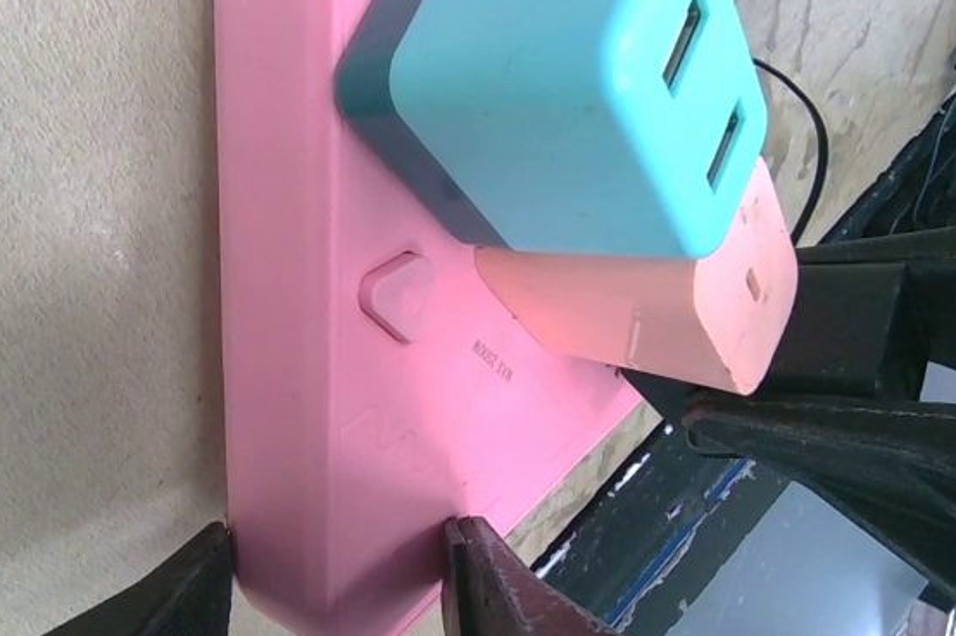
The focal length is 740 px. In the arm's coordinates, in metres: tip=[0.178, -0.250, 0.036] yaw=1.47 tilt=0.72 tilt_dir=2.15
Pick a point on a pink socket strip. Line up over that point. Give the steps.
Pink socket strip: at (318, 330)
Where the gripper would land: (349, 527)
Offset right in the picture ~ -0.012 m
Offset up in the picture ~ 0.047 m
Picture right, in the arm's axes = (cos(yaw), sin(yaw)) = (cos(1.47), sin(1.47)) = (0.101, 0.995)
Picture up, in the arm's axes = (-sin(yaw), cos(yaw)) = (-0.995, 0.101)
Move = offset right * picture right + offset up * picture up = -0.012 * (0.101, 0.995) + 0.047 * (-0.995, 0.101) = (-0.048, -0.007) m
New position = tip + move = (0.178, -0.250) + (-0.048, -0.007) = (0.130, -0.257) m
Length of the move = sqrt((-0.048)**2 + (-0.007)**2) = 0.049 m
Lined up already (within 0.02 m)? 0.049 >= 0.02, so no
